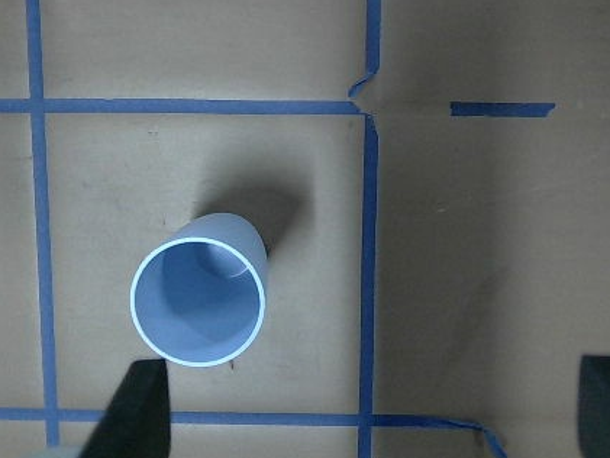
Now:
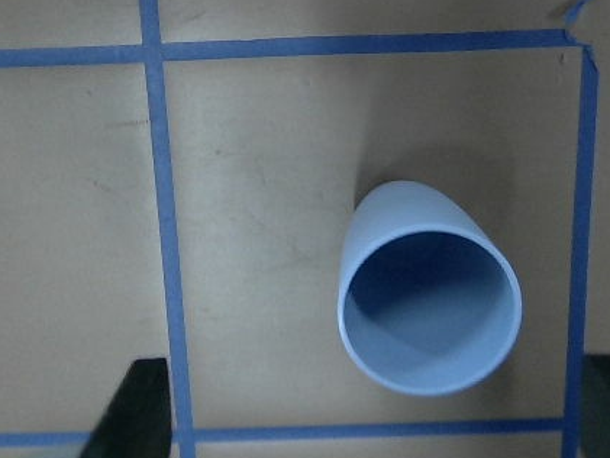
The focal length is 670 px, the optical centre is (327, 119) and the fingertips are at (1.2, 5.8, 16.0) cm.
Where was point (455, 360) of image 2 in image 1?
[225, 344]
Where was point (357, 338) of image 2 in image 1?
[150, 321]
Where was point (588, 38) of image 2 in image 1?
[370, 109]
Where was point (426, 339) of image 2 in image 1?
[210, 328]
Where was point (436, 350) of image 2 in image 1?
[216, 337]
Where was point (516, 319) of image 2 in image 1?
[262, 312]
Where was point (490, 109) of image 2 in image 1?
[296, 159]
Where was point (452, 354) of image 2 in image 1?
[229, 339]
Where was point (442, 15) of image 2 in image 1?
[259, 86]
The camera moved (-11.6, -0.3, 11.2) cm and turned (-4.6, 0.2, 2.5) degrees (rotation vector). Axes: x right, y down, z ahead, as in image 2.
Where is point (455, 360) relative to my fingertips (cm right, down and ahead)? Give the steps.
Same point in image 1: (225, 344)
Lens distortion: small
Corrected for the turn = (225, 344) rotated by (4.6, -0.2, -2.5) degrees = (234, 290)
Disparity in x = 234 - 455 = -221 px
Pixels from centre = 234 - 327 = -93 px
Depth = (focal length · move right - pixels from centre · move ahead) / disparity = (670 · (-11.6) - (-93) · 11.2) / (-221) = (-7772 - (-1041.6)) / (-221) = -6730.4 / (-221) = 30.5 cm
Right of the camera = (x - centre x) · depth / focal length = (455 - 327) · 30.5 / 670 = 5.8 cm
Down from the camera = (y - centre y) · depth / focal length = (360 - 119) · 30.5 / 670 = 11.0 cm
Offset = (right, down, depth) - fingertips = (5.8, 11.0, 30.5) - (1.2, 5.8, 16.0) = (4.6, 5.2, 14.5) cm
Is that point where the fingertips would close? no
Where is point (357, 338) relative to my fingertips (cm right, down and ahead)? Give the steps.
Same point in image 1: (150, 321)
Lens distortion: small
Corrected for the turn = (150, 321) rotated by (4.6, -0.2, -2.5) degrees = (159, 271)
Disparity in x = 159 - 357 = -198 px
Pixels from centre = 159 - 327 = -168 px
Depth = (focal length · move right - pixels from centre · move ahead) / disparity = (670 · (-11.6) - (-168) · 11.2) / (-198) = (-7772 - (-1881.6)) / (-198) = -5890.4 / (-198) = 29.7 cm
Right of the camera = (x - centre x) · depth / focal length = (357 - 327) · 29.7 / 670 = 1.3 cm
Down from the camera = (y - centre y) · depth / focal length = (338 - 119) · 29.7 / 670 = 9.7 cm
Offset = (right, down, depth) - fingertips = (1.3, 9.7, 29.7) - (1.2, 5.8, 16.0) = (0.1, 3.9, 13.7) cm
Is that point where the fingertips would close? no
